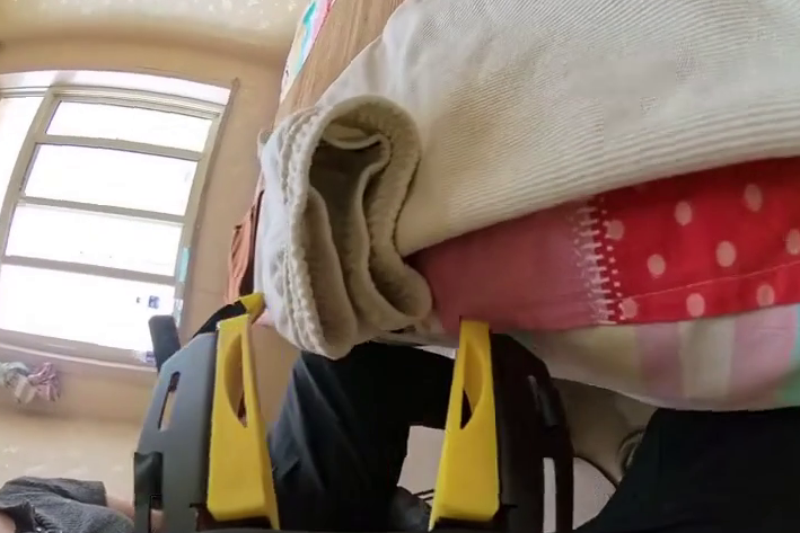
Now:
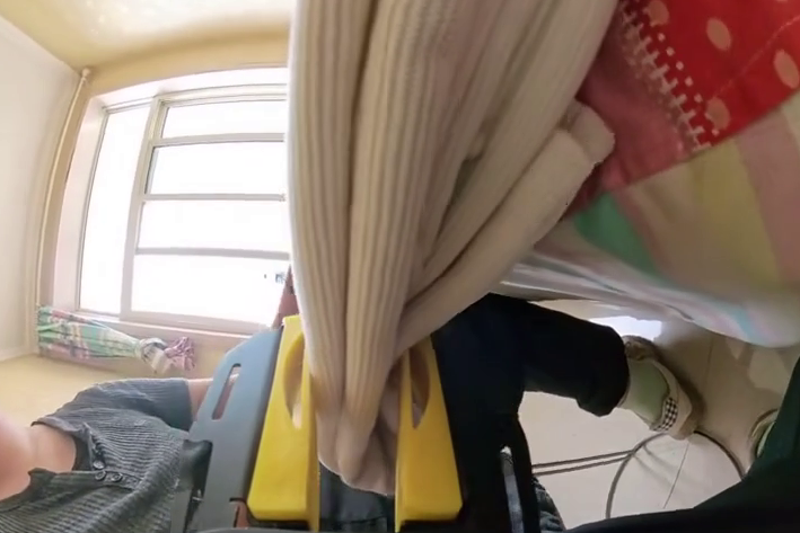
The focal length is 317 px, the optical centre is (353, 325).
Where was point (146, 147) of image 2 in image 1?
[29, 141]
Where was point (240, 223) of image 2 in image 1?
[115, 239]
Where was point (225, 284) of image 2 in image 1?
[93, 305]
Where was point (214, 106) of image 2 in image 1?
[107, 107]
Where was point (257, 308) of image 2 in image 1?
[127, 333]
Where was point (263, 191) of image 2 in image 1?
[139, 206]
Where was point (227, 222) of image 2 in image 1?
[101, 236]
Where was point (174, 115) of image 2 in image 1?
[63, 110]
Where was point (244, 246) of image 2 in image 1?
[116, 264]
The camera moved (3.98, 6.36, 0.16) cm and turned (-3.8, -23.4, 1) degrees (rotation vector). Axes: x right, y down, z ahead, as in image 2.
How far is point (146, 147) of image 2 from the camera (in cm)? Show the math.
In image 1: (29, 141)
Lens distortion: too large to triangulate
Depth by eye ≈ 225.7 cm
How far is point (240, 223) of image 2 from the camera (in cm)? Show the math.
In image 1: (115, 239)
Lens distortion: too large to triangulate
Depth by eye ≈ 235.2 cm
